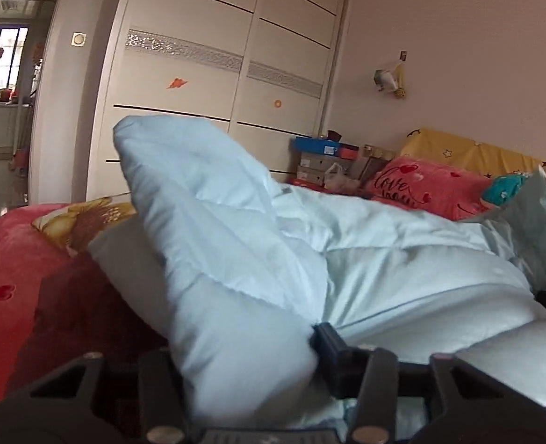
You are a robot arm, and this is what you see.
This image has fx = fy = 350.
The white wardrobe at <225, 41>: less than 300 cm from camera?
yes
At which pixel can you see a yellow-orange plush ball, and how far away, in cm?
can't see any yellow-orange plush ball
Where in the image can you see a red blanket?
<5, 280>
